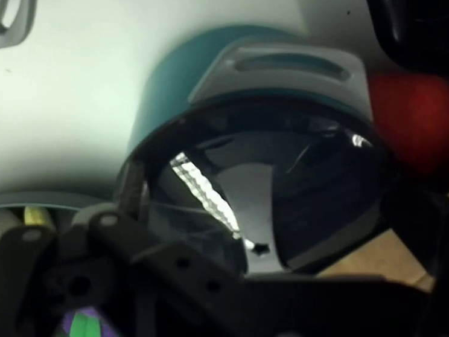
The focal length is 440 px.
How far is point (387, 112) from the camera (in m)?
0.196
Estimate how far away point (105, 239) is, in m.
0.108
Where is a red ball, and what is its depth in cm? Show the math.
Position in the image: (416, 100)
Edge pixels: (415, 74), (427, 173)
Span in the image = √((427 - 415)² + (173 - 74)²) = 100 px
True span ≈ 4.4 cm
Distance = focal length × true span / span in the image = 440 × 4.4 / 100 = 19.4 cm
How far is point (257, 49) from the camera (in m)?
0.138
